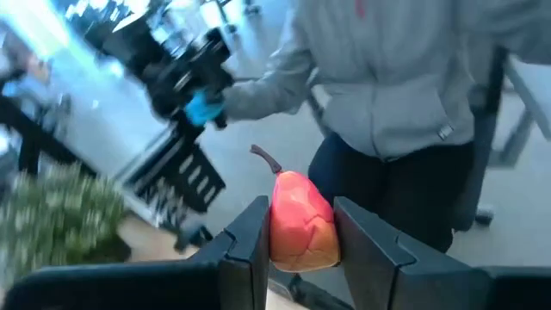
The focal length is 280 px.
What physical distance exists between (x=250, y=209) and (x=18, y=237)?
442mm

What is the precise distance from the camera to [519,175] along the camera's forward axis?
1.159 metres

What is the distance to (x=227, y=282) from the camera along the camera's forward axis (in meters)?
0.044

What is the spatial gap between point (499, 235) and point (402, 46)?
0.931m

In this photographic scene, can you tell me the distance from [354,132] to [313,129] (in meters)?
1.265

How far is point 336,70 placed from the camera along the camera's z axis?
0.611 meters

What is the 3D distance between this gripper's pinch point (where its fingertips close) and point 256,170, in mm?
1722

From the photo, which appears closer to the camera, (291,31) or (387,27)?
(387,27)

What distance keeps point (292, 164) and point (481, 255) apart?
1.042 metres

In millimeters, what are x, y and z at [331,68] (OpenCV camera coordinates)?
(117, -196, 612)

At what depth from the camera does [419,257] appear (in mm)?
61

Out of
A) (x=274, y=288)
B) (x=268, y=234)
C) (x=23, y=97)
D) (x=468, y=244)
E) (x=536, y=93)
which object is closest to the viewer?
(x=268, y=234)

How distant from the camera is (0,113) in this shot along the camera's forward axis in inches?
16.66

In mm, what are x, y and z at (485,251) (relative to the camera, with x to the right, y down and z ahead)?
(762, 346, 1012)

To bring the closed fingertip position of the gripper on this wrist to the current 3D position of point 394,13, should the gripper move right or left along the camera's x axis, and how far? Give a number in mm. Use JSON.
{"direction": "right", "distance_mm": 207}

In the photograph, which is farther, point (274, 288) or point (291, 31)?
point (291, 31)

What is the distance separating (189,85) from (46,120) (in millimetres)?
253

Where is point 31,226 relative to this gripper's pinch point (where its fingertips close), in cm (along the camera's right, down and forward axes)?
(-34.1, 7.3, 26.1)

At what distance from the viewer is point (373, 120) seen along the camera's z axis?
0.634 m

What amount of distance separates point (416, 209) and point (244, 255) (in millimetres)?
677

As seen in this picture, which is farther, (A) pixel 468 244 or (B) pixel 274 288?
(A) pixel 468 244

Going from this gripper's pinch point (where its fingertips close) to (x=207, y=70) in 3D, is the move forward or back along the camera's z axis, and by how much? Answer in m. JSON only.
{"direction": "forward", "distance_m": 0.340}

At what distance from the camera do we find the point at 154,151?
70.5 centimetres

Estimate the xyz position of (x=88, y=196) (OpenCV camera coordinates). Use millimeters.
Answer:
(-282, 58, 411)

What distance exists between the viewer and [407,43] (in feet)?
1.704

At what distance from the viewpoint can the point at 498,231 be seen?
1045 millimetres

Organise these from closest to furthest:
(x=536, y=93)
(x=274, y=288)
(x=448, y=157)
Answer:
(x=274, y=288) → (x=536, y=93) → (x=448, y=157)
